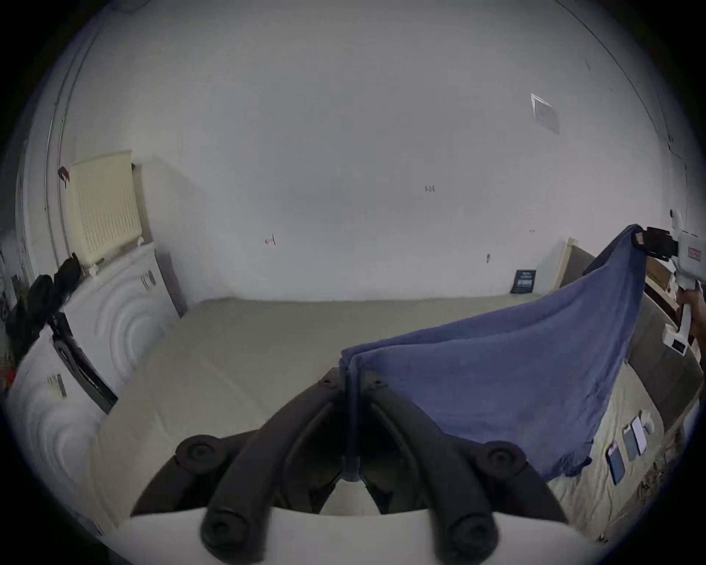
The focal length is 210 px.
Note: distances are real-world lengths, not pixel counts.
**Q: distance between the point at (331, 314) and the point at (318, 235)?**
311 millimetres

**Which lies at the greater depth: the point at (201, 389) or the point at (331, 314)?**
the point at (331, 314)

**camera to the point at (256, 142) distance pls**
606 millimetres

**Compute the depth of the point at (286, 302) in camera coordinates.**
879 millimetres

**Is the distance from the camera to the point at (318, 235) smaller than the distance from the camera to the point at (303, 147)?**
no

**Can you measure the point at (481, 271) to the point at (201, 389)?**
1189 millimetres

